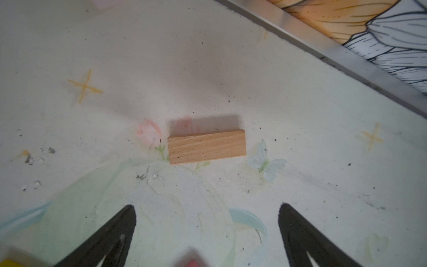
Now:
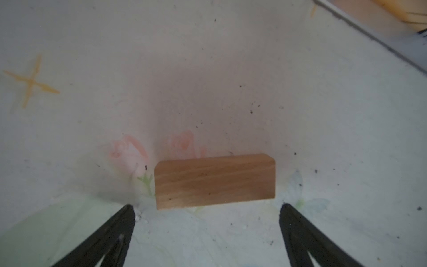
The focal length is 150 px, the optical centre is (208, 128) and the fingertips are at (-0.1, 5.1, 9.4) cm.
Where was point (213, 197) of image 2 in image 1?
[206, 155]
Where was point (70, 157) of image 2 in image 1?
[109, 135]
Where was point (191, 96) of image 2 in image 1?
[189, 92]
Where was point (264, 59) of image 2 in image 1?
[235, 66]
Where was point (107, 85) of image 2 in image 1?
[133, 87]
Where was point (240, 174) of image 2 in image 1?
[222, 140]
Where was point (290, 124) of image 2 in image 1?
[255, 108]
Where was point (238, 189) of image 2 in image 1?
[222, 150]
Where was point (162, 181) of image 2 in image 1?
[173, 145]
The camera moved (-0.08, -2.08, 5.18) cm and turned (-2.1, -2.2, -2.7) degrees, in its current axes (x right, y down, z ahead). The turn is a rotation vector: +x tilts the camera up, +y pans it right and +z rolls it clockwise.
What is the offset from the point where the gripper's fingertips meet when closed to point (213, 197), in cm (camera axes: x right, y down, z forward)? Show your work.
In image 1: (206, 155)
Lens distortion: small
With the camera's turn undone = (206, 155) rotated by (2.1, 2.2, 2.7) degrees = (211, 149)
Parallax in y = 149 - 197 = -48 px
Pixels from centre = 149 - 128 = 21 px
Depth = (focal length · move down - pixels from centre · move ahead) / parallax = (150 · (-2.08) - 21 · 5.18) / (-48) = (-312 - 108.78) / (-48) = -420.78 / (-48) = 8.8 cm
Right of the camera ≈ 0.3 cm
Down from the camera ≈ 3.8 cm
From the fingertips = (right, down, depth) - fingertips = (0.3, 3.8, 8.8) - (-0.1, 5.1, 9.4) = (0.4, -1.3, -0.6) cm
Between the fingers? maybe
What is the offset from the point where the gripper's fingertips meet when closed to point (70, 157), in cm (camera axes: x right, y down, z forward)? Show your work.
In image 1: (109, 135)
Lens distortion: small
With the camera's turn undone = (109, 135) rotated by (2.1, 2.2, 2.7) degrees = (117, 125)
Parallax in x = 117 - 70 = 47 px
Pixels from centre = 117 - 208 = -91 px
Depth = (focal length · move right - pixels from centre · move ahead) / parallax = (150 · (-0.08) - (-91) · 5.18) / 47 = (-12 - (-471.38)) / 47 = 459.38 / 47 = 9.8 cm
Right of the camera = (x - centre x) · depth / focal length = (70 - 208) · 9.8 / 150 = -9.0 cm
Down from the camera = (y - centre y) · depth / focal length = (157 - 128) · 9.8 / 150 = 1.9 cm
From the fingertips = (right, down, depth) - fingertips = (-9.0, 1.9, 9.8) - (-0.1, 5.1, 9.4) = (-8.9, -3.2, 0.4) cm
Between the fingers? no
